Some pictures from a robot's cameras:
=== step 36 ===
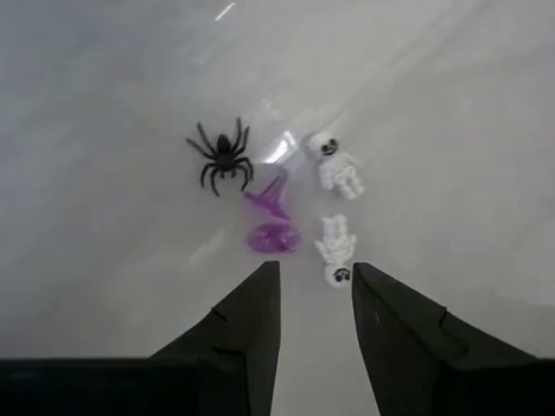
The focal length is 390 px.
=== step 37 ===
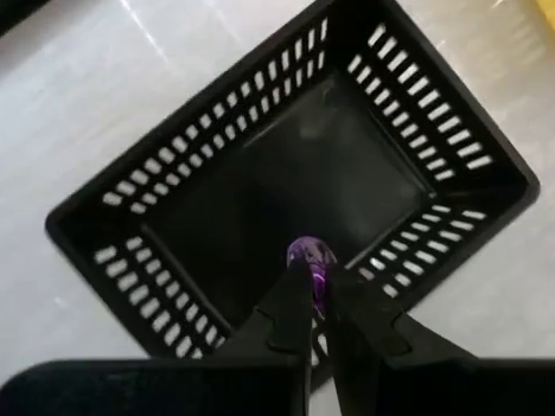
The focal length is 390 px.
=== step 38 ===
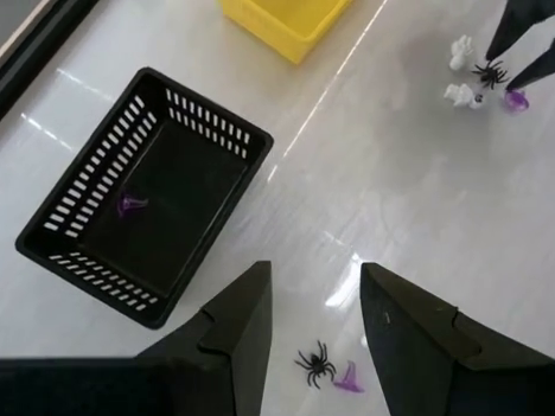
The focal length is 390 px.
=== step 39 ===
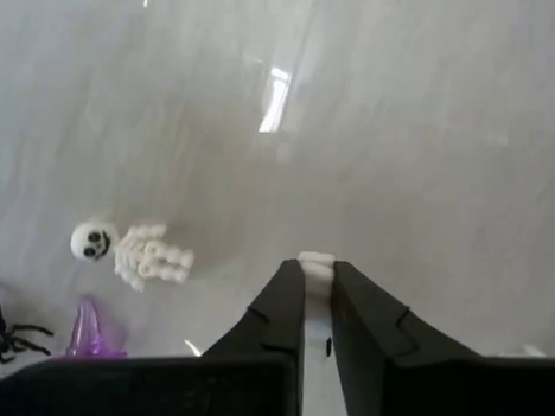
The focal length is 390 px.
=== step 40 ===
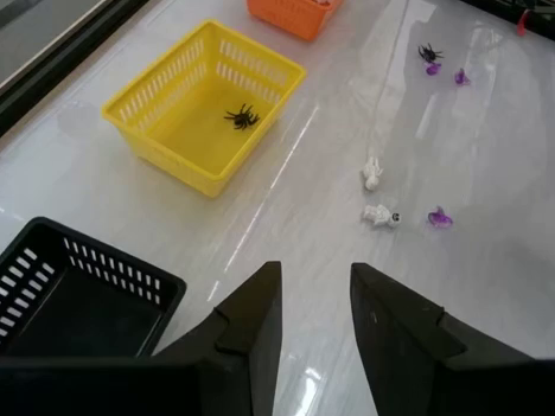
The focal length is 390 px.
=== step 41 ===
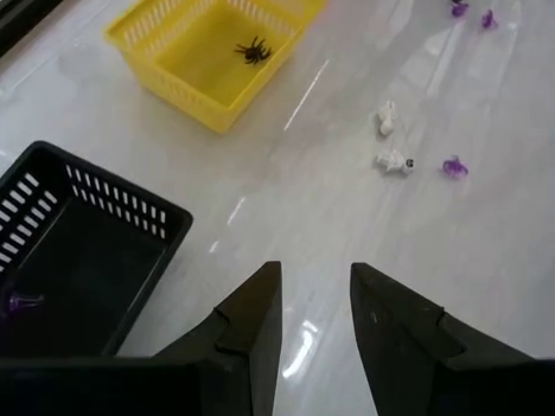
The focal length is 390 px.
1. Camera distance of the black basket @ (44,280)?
The camera is 25.8 centimetres from the black basket @ (44,280).
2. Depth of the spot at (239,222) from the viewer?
About 30.3 centimetres from the camera.
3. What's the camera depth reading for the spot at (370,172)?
Roughly 34.0 centimetres.
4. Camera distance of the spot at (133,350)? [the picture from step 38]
About 29.3 centimetres.
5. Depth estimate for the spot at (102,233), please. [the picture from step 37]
About 15.5 centimetres from the camera.
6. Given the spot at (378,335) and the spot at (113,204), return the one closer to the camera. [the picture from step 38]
the spot at (378,335)
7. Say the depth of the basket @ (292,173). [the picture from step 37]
It's roughly 19.3 centimetres from the lens.
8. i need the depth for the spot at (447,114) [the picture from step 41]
Close to 38.1 centimetres.
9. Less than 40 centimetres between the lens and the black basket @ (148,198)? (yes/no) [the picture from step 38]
yes
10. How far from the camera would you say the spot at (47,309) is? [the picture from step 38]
That's 29.5 centimetres.
